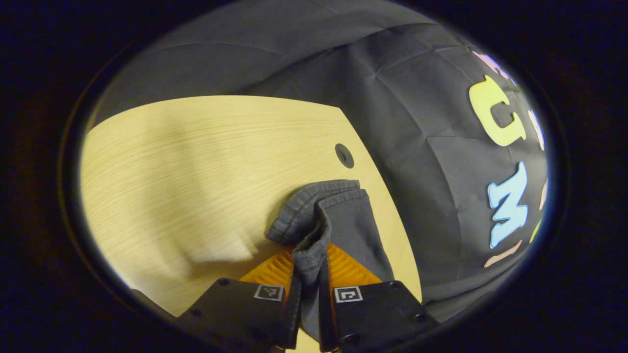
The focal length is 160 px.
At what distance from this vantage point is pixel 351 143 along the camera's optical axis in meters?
0.38

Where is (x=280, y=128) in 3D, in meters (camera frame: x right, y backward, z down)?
(-0.049, -0.212, -0.083)

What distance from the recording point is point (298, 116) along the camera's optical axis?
258 millimetres

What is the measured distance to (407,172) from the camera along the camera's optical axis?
20.92 inches

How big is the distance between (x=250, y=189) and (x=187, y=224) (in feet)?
0.24

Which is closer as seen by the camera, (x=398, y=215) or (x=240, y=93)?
(x=398, y=215)

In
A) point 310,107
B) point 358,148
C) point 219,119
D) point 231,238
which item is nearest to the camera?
point 231,238

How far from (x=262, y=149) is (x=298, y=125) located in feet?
0.34

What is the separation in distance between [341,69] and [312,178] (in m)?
0.77

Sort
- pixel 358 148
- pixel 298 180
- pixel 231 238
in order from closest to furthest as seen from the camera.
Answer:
pixel 231 238, pixel 298 180, pixel 358 148

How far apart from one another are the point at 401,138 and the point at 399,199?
0.28 meters

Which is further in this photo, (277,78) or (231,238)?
(277,78)

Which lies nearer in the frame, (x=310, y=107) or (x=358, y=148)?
(x=310, y=107)

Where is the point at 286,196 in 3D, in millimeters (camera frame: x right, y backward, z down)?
(-31, -172, 23)

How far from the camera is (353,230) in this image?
20.7 cm

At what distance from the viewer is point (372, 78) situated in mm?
534

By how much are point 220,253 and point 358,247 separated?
6.97 inches

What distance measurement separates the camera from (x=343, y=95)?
64.3cm

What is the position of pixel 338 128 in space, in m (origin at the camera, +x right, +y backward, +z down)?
(0.061, -0.367, -0.140)

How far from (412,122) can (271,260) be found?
0.65m

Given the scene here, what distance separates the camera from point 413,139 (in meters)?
0.50

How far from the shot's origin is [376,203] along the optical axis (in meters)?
0.34

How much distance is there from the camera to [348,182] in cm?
25.1
